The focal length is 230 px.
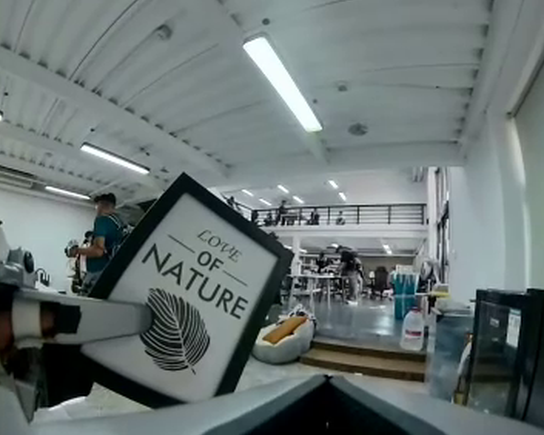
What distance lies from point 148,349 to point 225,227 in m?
0.143

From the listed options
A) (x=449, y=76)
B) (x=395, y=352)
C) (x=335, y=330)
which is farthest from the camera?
(x=335, y=330)

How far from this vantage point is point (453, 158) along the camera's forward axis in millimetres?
2463

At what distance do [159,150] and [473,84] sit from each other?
172.04 inches

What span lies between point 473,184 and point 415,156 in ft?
2.938

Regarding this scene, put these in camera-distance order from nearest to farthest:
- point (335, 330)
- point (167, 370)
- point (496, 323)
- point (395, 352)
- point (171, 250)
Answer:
point (167, 370)
point (171, 250)
point (496, 323)
point (395, 352)
point (335, 330)

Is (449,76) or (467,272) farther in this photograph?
(467,272)

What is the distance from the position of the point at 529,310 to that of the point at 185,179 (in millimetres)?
750

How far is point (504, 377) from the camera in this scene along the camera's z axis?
33.1 centimetres

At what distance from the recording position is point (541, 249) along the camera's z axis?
924mm

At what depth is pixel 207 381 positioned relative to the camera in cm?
19.0

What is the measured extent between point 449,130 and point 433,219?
441.4 centimetres

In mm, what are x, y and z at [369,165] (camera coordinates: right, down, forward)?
(1329, -767, 3097)

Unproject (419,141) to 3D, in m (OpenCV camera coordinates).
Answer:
(1.879, -1.092, 2.664)

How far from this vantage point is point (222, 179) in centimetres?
451.3

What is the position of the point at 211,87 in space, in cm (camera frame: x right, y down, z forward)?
(-66.6, -137.0, 242.4)

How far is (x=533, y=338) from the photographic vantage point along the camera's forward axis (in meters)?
0.281

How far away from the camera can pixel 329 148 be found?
3390 mm

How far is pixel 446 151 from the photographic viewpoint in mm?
2519

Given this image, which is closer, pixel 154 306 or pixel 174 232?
pixel 154 306

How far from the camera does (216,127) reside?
3196mm

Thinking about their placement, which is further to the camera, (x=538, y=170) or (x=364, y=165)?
(x=364, y=165)

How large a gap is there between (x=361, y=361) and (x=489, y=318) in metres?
2.029
